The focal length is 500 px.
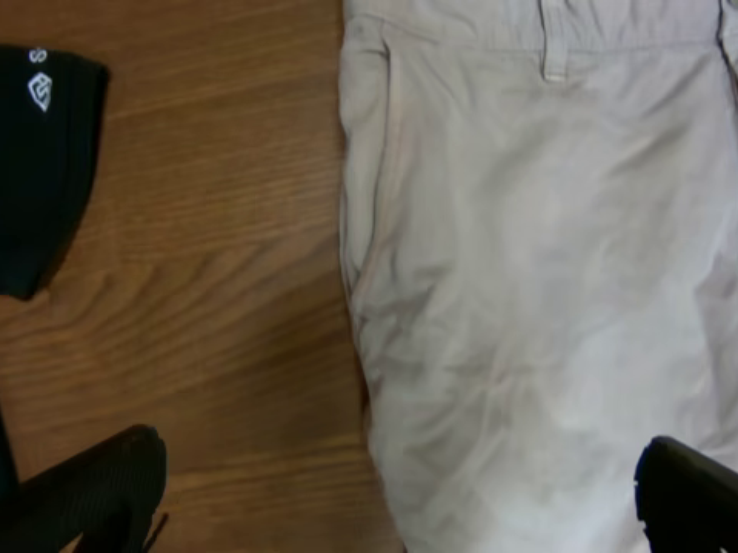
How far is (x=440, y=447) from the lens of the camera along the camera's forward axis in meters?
0.24

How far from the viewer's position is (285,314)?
11.67 inches

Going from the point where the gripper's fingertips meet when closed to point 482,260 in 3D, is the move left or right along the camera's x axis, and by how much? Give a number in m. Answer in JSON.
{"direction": "right", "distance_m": 0.056}

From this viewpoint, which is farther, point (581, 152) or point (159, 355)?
point (159, 355)

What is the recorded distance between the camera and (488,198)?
0.27 meters

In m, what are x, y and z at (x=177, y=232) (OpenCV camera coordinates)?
(-0.112, -0.026, 0.303)

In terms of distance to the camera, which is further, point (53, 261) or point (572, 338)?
point (53, 261)

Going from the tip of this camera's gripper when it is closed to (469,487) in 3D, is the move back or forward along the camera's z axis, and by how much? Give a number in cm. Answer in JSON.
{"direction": "forward", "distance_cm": 14.2}

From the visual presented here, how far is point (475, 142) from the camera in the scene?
0.27m

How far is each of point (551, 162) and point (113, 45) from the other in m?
0.27

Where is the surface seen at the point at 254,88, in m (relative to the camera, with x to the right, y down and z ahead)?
(-0.067, -0.111, 0.299)

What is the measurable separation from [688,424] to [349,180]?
8.73 inches

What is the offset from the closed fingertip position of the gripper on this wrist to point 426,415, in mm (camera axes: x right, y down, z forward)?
(22, 32, 141)

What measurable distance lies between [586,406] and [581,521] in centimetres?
6.0

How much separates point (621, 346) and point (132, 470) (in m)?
0.25

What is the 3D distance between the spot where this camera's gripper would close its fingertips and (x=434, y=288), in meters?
0.15

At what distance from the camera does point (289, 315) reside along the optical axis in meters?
0.30

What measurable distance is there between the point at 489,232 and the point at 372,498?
0.550 feet

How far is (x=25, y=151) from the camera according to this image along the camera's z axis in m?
0.30

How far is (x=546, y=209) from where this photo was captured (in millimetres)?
265

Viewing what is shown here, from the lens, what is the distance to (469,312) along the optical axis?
0.858 ft

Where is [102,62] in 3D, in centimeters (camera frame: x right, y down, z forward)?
(-15.9, -12.8, 30.8)

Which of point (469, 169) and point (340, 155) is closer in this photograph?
point (469, 169)

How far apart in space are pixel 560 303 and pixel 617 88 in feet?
0.41

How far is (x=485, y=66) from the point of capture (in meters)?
0.27
